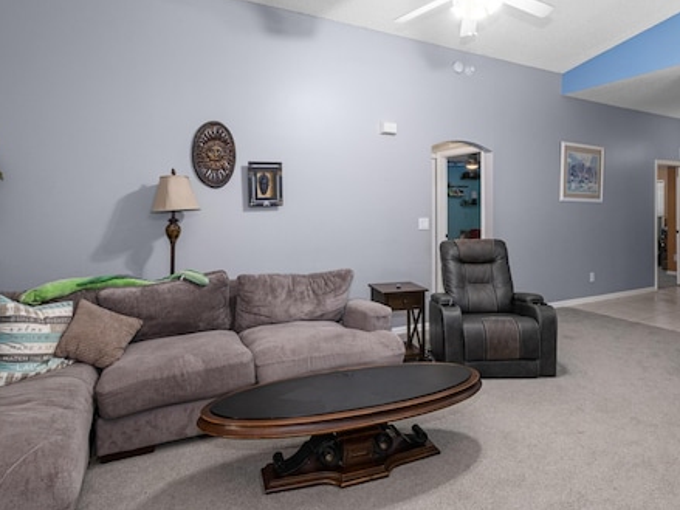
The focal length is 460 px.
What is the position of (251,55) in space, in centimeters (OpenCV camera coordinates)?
(-74, -170, 387)

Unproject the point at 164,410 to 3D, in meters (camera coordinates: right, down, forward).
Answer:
(-0.92, 0.82, 2.61)

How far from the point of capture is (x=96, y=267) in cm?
357

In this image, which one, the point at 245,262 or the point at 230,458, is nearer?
the point at 230,458

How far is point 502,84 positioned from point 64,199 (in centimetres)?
447

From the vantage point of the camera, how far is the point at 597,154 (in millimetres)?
5839

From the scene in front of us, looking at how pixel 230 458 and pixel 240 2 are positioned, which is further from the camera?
pixel 240 2

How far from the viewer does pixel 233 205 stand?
3.92 metres

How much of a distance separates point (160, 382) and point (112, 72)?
2343 millimetres

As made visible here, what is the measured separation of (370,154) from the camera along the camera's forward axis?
4.43m

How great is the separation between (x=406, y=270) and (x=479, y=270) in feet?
3.23

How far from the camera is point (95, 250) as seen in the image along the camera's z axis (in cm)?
355

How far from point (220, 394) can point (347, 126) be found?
8.75ft

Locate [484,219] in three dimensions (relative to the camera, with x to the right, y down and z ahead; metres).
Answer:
(1.70, -0.42, 5.20)

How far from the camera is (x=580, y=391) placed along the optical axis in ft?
10.2

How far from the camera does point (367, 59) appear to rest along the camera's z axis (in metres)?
4.31

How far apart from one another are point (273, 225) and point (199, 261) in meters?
0.68

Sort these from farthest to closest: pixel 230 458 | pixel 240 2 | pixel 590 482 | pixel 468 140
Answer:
1. pixel 468 140
2. pixel 240 2
3. pixel 230 458
4. pixel 590 482

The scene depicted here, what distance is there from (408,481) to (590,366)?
2255 millimetres

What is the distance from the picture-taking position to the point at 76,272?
11.5 ft

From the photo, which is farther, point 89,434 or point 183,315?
point 183,315

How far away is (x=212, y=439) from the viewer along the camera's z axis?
2.73 m

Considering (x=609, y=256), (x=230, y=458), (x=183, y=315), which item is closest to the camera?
(x=230, y=458)
